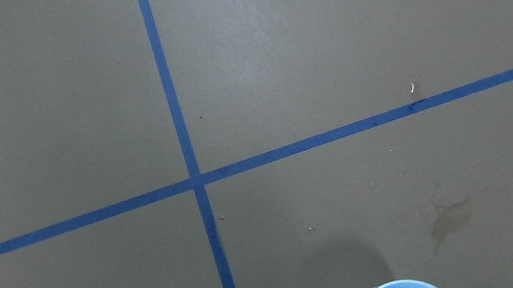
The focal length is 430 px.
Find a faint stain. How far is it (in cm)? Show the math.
Pixel: (453, 217)
Endpoints: (432, 235), (467, 201)
Size in pixels = sqrt((467 - 432)**2 + (235 - 201)**2) = 49 px
True size ~ 4.4 cm
Depth = focal length * true size / size in pixels = 430 * 4.4 / 49 = 38.6 cm
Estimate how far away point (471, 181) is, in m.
0.380
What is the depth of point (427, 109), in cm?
40.1
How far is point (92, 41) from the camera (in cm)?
43.5
